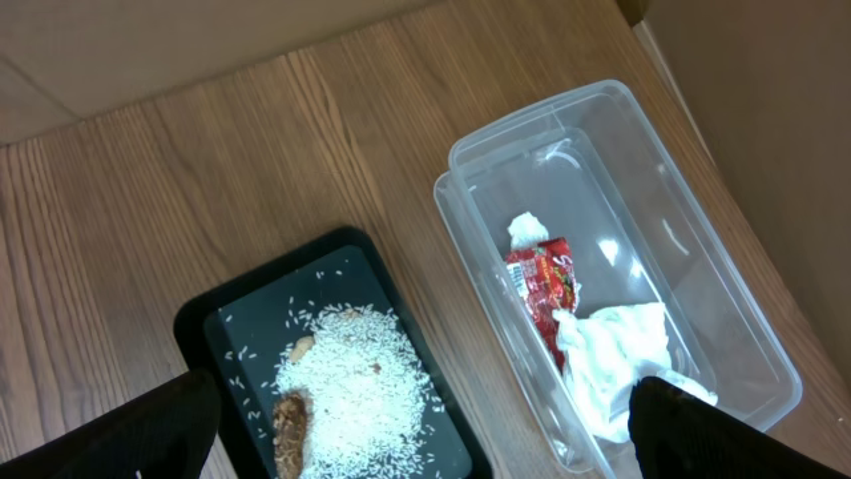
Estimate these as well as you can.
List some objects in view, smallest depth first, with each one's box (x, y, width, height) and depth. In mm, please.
- brown food piece: [273, 393, 34, 86], 373 mm
- black tray: [174, 228, 318, 251], 401 mm
- red snack wrapper: [505, 238, 72, 133], 402 mm
- white rice pile: [277, 305, 154, 174], 404 mm
- brown food piece: [290, 335, 25, 28], 406 mm
- white crumpled tissue: [553, 302, 165, 141], 408 mm
- white crumpled tissue: [508, 212, 41, 38], 451 mm
- clear plastic container: [435, 81, 367, 397], 484 mm

